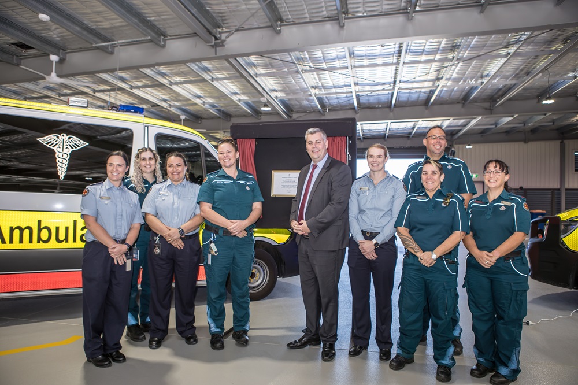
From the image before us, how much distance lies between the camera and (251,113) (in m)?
13.6

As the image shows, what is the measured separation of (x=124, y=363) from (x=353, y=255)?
200 centimetres

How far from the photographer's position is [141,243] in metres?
3.59

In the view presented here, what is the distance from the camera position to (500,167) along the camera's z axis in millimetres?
2805

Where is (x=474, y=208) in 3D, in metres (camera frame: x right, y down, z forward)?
(1.39, 0.12, 2.86)

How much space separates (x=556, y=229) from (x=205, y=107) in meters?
10.4

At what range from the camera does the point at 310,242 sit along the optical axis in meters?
3.19

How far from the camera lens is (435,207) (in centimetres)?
284

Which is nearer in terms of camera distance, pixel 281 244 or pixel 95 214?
pixel 95 214

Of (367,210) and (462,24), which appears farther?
(462,24)

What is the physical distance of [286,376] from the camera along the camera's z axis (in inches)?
110

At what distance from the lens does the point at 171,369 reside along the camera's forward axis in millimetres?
2920

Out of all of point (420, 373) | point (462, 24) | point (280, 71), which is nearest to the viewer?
point (420, 373)

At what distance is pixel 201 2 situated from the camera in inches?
244

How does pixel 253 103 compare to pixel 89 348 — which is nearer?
pixel 89 348

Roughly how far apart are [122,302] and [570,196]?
2158 centimetres

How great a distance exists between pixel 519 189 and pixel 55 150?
20.3 meters

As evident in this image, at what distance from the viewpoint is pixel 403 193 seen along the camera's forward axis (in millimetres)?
3127

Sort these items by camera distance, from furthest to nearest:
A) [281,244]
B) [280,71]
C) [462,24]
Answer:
[280,71], [462,24], [281,244]

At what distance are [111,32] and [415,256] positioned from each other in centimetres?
710

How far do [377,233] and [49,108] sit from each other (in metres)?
3.49

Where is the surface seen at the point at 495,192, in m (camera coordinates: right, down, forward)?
(1.51, 0.00, 2.79)

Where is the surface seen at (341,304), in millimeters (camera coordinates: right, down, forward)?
(672, 1428, 4852)
